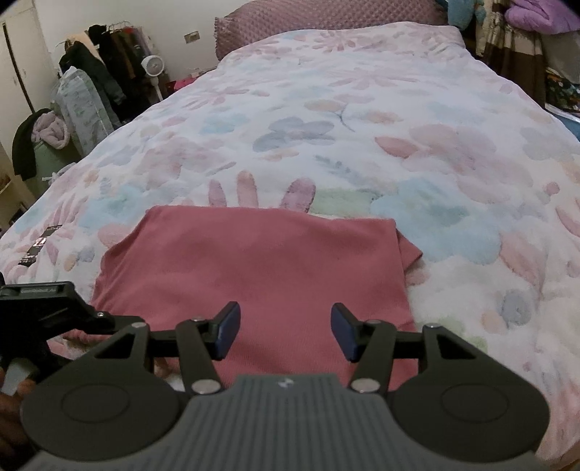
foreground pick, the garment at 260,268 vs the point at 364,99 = the garment at 260,268
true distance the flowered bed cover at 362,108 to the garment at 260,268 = 52.4 cm
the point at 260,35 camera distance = 171.9 cm
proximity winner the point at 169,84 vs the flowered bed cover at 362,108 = the flowered bed cover at 362,108
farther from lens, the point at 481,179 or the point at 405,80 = the point at 405,80
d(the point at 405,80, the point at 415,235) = 73.5 cm
